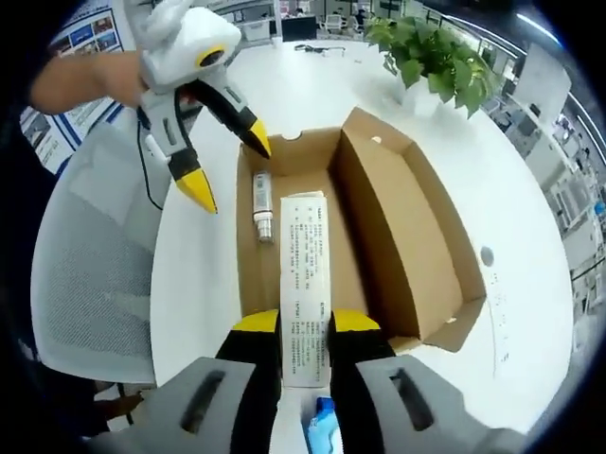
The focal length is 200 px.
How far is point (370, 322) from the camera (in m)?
0.09
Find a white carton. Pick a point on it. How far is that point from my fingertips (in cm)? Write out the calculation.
Where the fingertips would meet: pixel (320, 305), depth ≈ 12.8 cm
White carton: pixel (304, 213), depth ≈ 11.7 cm
Forward = object depth − fingertip depth = 11.7 − 12.8 = -1.1 cm
Right of the fingertips ≈ -1.1 cm
Down from the fingertips ≈ -6.2 cm
Distance = √(forward² + right² + down²) = √((-1.1)² + (-1.1)² + (-6.2)²) = 6.4 cm
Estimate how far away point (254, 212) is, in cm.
27.4
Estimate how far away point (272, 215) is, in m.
0.28
